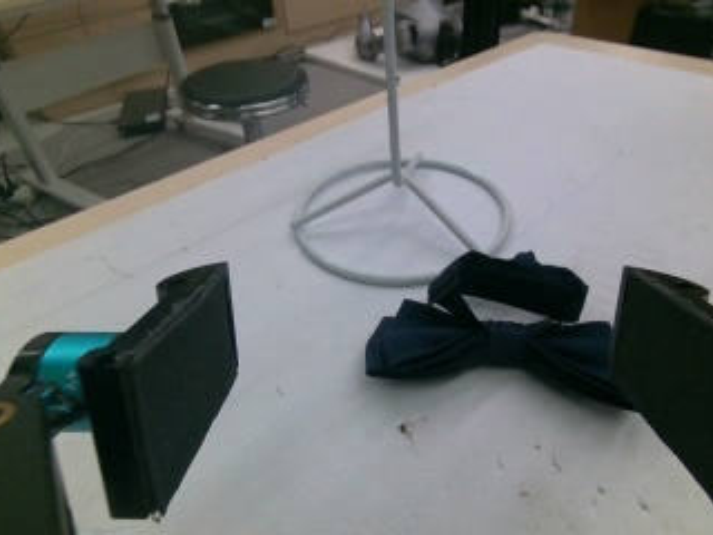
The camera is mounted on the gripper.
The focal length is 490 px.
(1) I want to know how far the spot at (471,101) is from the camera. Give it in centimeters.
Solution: about 44.8cm
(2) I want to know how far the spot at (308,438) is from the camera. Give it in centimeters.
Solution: about 19.8cm
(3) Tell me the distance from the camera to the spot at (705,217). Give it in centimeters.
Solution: about 28.8cm
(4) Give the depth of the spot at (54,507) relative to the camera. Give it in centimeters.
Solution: about 4.8cm
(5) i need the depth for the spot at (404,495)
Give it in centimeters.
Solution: about 17.6cm
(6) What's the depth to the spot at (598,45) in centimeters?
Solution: about 60.2cm
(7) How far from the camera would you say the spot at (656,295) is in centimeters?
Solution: about 8.2cm
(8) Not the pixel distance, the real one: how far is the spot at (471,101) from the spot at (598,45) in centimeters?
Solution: about 28.4cm
